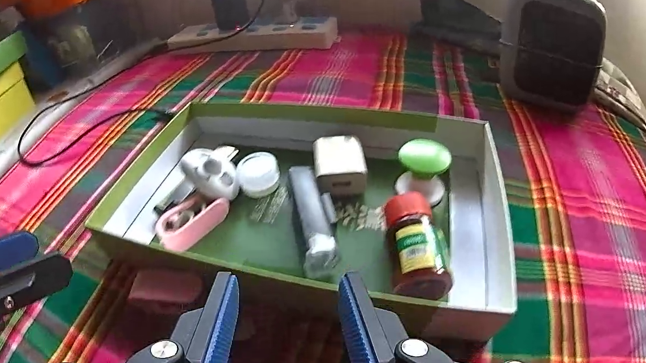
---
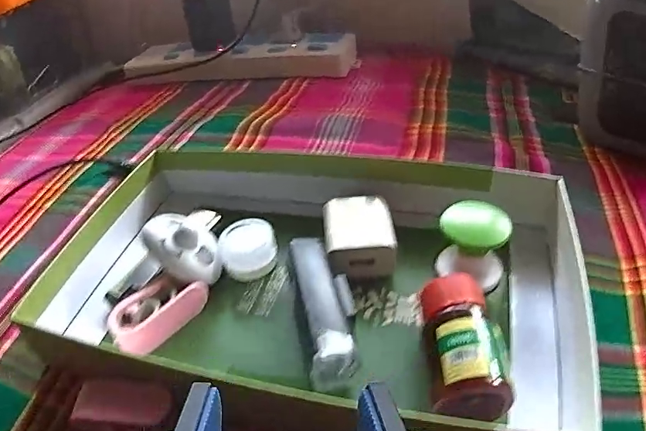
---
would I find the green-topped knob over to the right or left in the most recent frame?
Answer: right
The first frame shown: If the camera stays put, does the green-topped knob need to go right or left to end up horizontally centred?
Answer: left
